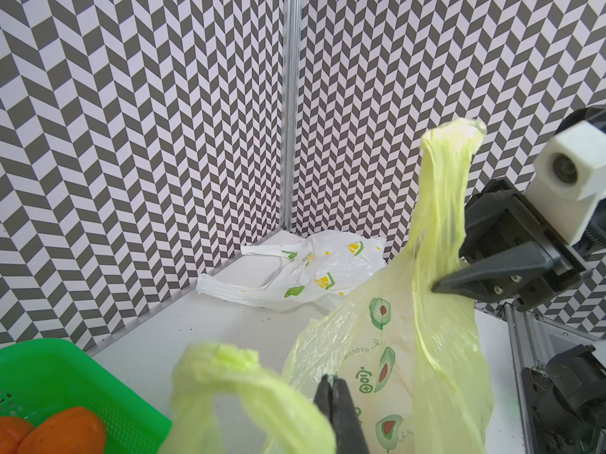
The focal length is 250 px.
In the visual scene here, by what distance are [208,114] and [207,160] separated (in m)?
0.090

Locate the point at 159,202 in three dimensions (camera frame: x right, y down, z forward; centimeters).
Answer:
(-28.1, -4.3, 52.0)

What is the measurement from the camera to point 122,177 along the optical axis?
45.5 cm

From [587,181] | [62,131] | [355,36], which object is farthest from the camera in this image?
[355,36]

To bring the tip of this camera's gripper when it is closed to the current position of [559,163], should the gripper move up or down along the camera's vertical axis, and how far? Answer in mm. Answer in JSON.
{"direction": "up", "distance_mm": 94}

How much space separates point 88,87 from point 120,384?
1.256 ft

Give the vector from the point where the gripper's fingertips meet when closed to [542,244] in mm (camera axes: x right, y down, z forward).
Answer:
(174, -44, 88)

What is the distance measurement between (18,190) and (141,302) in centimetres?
27.0

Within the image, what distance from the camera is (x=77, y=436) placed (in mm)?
293

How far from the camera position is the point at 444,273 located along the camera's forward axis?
0.174 metres

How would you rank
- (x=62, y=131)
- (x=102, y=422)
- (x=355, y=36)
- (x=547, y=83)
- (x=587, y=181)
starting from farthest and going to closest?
(x=355, y=36) > (x=547, y=83) > (x=62, y=131) > (x=102, y=422) > (x=587, y=181)

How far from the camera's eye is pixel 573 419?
33.6cm

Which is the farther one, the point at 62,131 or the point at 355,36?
the point at 355,36

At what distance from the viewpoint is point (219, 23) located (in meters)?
0.509

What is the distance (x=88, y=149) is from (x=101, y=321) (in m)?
0.292

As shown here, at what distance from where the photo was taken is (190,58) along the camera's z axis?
0.486 metres

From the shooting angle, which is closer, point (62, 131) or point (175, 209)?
point (62, 131)

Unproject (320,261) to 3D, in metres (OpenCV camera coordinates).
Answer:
(0.049, 0.088, 0.652)

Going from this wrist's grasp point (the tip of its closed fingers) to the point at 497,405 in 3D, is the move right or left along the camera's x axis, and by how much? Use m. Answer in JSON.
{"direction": "right", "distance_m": 0.346}

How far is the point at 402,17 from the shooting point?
21.48 inches

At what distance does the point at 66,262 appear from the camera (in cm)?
42.1

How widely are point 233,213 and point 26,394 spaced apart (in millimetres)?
465

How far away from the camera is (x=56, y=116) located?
368 mm

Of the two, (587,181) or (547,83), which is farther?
(547,83)

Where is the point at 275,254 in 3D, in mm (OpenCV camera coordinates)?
(-76, 80, 758)

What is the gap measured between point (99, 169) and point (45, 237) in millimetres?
117

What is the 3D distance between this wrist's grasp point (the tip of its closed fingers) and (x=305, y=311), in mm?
506
